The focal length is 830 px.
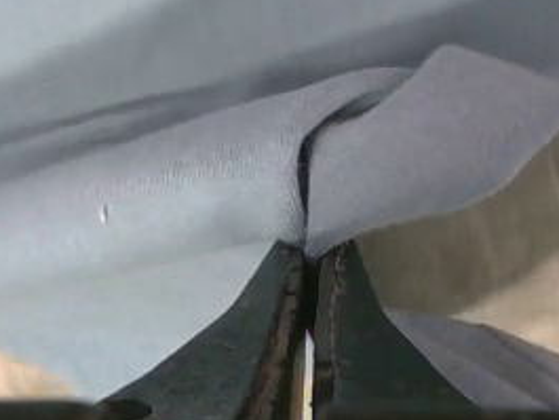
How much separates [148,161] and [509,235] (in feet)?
0.32

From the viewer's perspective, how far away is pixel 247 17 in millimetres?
204

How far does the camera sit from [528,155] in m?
0.17

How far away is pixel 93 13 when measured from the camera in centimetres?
20.9

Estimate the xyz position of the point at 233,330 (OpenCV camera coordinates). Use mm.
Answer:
(-5, 14, 101)

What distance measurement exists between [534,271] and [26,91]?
0.475 feet

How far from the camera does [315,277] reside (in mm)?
125

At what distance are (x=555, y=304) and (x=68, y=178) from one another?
0.14 metres

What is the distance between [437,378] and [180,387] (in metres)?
0.03

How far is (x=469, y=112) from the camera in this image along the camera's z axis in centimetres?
17.1

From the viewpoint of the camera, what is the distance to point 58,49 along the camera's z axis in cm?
21.5

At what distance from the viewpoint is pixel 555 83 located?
0.19 metres

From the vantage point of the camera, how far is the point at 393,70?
0.19 meters

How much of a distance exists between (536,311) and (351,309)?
13.9cm

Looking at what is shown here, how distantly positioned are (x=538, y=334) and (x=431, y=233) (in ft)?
0.15

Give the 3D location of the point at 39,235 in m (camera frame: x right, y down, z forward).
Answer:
(-0.061, 0.006, 0.220)

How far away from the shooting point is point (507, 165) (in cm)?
17.2

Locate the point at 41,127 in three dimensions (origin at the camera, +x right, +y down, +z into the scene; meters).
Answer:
(-0.064, -0.022, 0.227)
